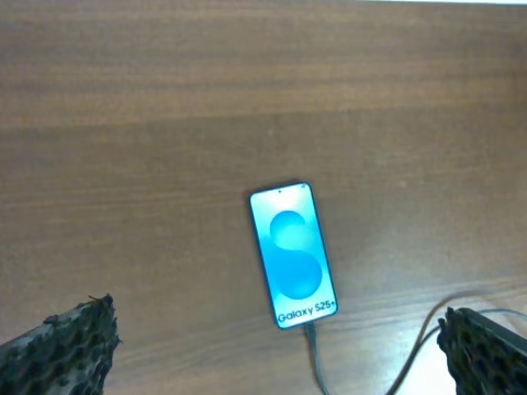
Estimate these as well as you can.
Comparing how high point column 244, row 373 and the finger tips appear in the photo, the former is lower.
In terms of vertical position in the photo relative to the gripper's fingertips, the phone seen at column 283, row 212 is further up.
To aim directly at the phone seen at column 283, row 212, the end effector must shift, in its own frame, down.
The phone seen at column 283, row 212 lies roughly 32cm from the fingertips.
